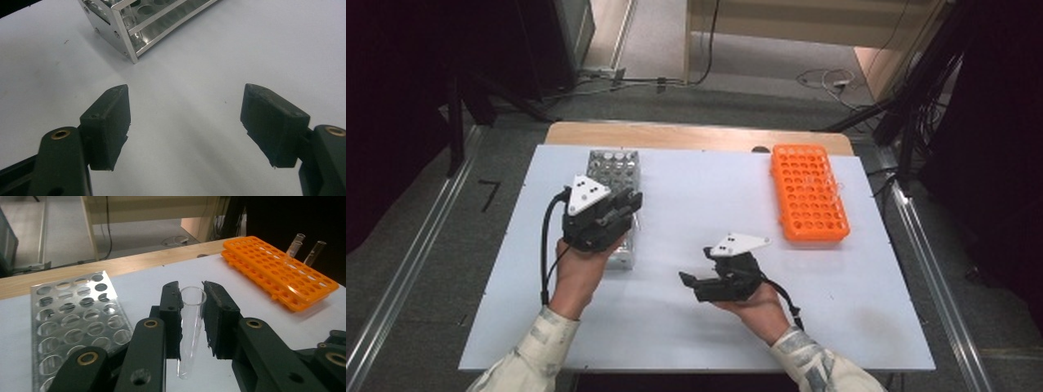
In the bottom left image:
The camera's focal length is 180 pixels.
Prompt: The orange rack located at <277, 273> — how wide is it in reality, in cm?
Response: 9.6 cm.

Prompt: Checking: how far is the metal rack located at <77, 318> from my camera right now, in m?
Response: 0.211 m.

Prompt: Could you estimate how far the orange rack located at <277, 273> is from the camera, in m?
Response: 0.381 m.

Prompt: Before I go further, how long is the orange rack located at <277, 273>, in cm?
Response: 23.9 cm.

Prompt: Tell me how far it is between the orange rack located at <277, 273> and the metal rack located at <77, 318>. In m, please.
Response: 0.387 m.

